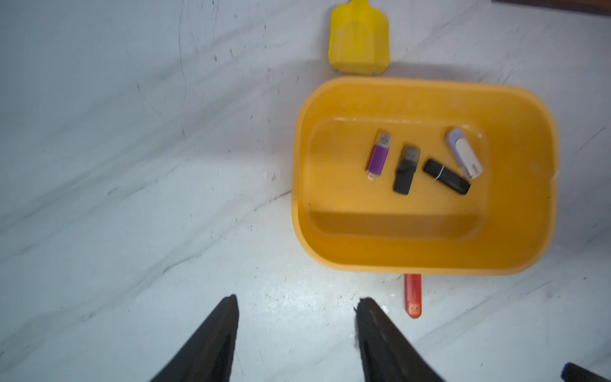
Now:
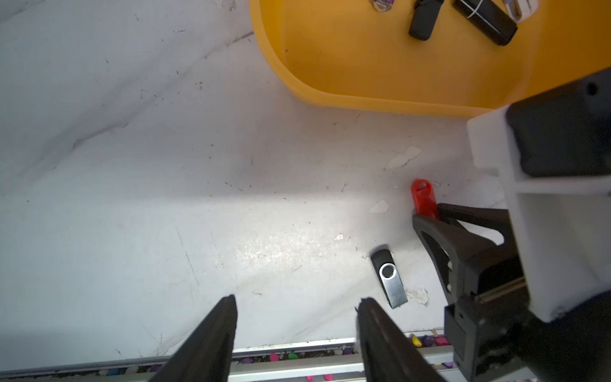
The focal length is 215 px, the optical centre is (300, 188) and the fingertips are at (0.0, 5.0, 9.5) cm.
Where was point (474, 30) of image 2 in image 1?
[441, 186]
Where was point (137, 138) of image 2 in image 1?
[206, 265]
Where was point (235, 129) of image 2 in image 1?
[274, 256]
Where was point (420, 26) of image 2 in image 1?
[400, 186]
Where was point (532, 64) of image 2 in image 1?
[485, 206]
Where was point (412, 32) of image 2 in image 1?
[396, 190]
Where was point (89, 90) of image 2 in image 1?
[177, 234]
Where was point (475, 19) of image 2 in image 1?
[440, 180]
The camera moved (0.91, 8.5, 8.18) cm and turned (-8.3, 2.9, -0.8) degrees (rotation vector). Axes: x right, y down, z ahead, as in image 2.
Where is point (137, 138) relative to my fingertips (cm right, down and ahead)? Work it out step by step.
Match in image 1: (206, 265)
Lens distortion: small, but non-square pixels can throw off triangulation
Depth ≈ 17.7 cm
Right of the camera ≈ -13.5 cm
Down from the camera ≈ -3.8 cm
Offset = (right, down, depth) - fingertips = (-13.5, -3.8, 17.7) - (0.0, 5.0, 9.5) = (-13.5, -8.8, 8.2) cm
Between the fingers? no
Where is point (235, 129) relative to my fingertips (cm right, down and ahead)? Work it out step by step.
Match in image 1: (274, 256)
Lens distortion: small, but non-square pixels can throw off triangulation
Depth ≈ 18.1 cm
Right of the camera ≈ -5.4 cm
Down from the camera ≈ -4.6 cm
Offset = (right, down, depth) - fingertips = (-5.4, -4.6, 18.1) - (0.0, 5.0, 9.5) = (-5.4, -9.6, 8.6) cm
Between the fingers? no
